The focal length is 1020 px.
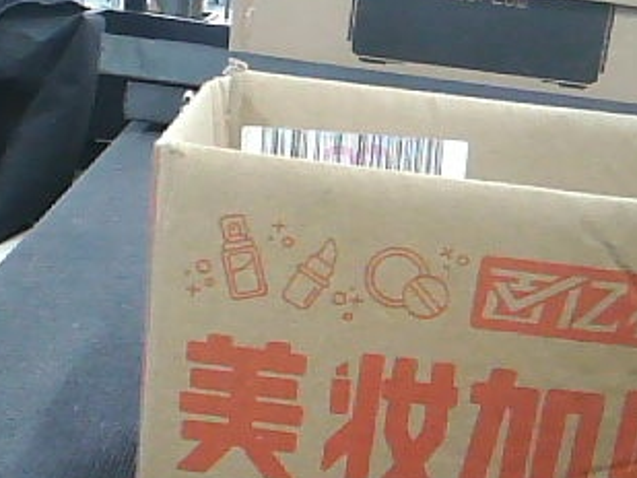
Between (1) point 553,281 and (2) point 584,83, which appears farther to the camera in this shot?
(2) point 584,83

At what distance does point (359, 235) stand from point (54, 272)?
1.195 feet

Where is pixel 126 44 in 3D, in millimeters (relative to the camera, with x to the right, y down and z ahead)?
(-182, -185, 970)

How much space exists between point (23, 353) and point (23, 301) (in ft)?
0.225

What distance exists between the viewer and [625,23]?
0.937 metres

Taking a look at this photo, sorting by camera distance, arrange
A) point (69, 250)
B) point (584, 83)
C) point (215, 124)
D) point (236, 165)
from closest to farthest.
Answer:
point (236, 165)
point (215, 124)
point (69, 250)
point (584, 83)

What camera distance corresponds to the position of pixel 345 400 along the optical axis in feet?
1.038

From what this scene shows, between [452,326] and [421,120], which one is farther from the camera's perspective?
[421,120]

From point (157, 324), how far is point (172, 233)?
0.030m

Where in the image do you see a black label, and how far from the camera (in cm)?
(481, 27), 93.4 cm

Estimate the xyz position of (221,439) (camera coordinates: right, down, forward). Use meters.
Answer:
(-0.031, 0.064, 0.322)

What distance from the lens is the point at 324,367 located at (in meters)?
0.313

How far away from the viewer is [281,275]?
1.002 ft

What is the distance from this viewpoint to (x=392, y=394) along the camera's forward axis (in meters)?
0.315

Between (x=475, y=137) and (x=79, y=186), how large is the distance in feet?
1.476

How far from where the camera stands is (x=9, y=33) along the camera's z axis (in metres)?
1.098

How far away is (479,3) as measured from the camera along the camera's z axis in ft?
3.047

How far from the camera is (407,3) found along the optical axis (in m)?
0.928
